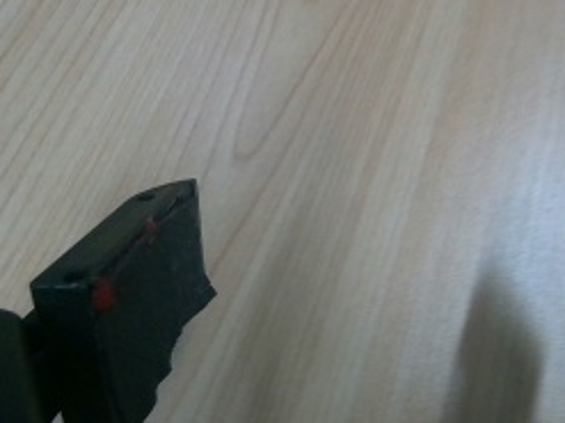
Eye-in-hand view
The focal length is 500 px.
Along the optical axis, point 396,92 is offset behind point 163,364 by 4.8 centimetres.
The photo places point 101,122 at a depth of 14.1 centimetres.
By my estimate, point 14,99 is 14.7 centimetres from the camera.
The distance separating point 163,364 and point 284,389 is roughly 3.5 centimetres.
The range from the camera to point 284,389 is 11.2 centimetres.
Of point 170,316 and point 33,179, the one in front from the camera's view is point 170,316.
